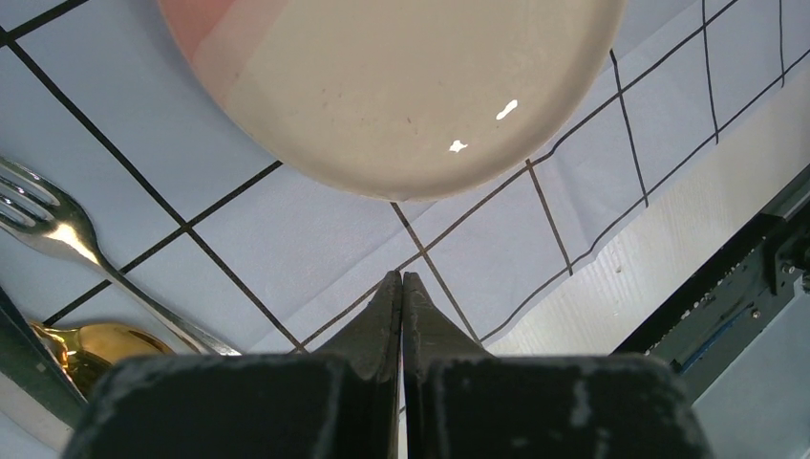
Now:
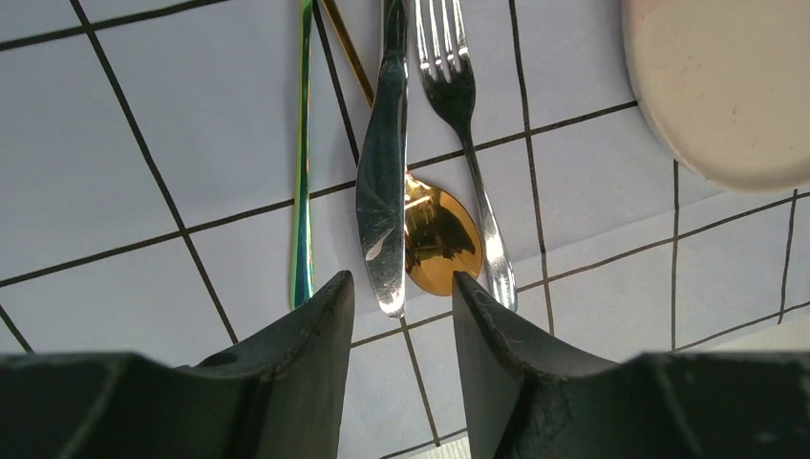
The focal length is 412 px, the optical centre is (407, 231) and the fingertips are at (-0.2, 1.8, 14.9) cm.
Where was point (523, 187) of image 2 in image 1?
[216, 278]
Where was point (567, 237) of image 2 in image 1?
[299, 300]
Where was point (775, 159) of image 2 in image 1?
[481, 146]
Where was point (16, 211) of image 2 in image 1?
out of view
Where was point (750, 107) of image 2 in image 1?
[425, 110]
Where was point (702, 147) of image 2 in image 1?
[391, 168]
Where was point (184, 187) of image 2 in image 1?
out of view
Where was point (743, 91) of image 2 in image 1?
[408, 98]
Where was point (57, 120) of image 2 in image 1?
out of view
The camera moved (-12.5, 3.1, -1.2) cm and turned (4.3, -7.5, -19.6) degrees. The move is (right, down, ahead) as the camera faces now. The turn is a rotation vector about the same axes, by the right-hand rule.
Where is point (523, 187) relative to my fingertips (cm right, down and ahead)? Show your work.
Same point in image 1: (216, 278)
Lens distortion: small
Without the rotation = (216, 278) rotated by (-4.3, 7.5, 19.6) degrees = (267, 251)
Shift in x = 267 - 523 = -256 px
Pixels from centre = 267 - 407 = -140 px
Depth = (focal length * move right - pixels from centre * move ahead) / shift = (412 * (-12.5) - (-140) * (-1.2)) / (-256) = (-5150 - 168) / (-256) = -5318 / (-256) = 20.8 cm
Right of the camera = (x - centre x) * depth / focal length = (523 - 407) * 20.8 / 412 = 5.9 cm
Down from the camera = (y - centre y) * depth / focal length = (187 - 231) * 20.8 / 412 = -2.2 cm
From the fingertips = (right, down, depth) - fingertips = (5.9, -2.2, 20.8) - (-0.2, 1.8, 14.9) = (6.1, -4.0, 5.9) cm
Between the fingers? no
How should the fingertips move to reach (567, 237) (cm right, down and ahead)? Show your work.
Same point in image 1: (299, 300)
Lens distortion: small
Without the rotation = (299, 300) rotated by (-4.3, 7.5, 19.6) degrees = (332, 298)
Shift in x = 332 - 567 = -235 px
Pixels from centre = 332 - 407 = -75 px
Depth = (focal length * move right - pixels from centre * move ahead) / shift = (412 * (-12.5) - (-75) * (-1.2)) / (-235) = (-5150 - 90) / (-235) = -5240 / (-235) = 22.3 cm
Right of the camera ~ 8.8 cm
Down from the camera ~ 0.4 cm
From the fingertips = (right, down, depth) - fingertips = (8.8, 0.4, 22.3) - (-0.2, 1.8, 14.9) = (9.0, -1.4, 7.4) cm
Between the fingers? no
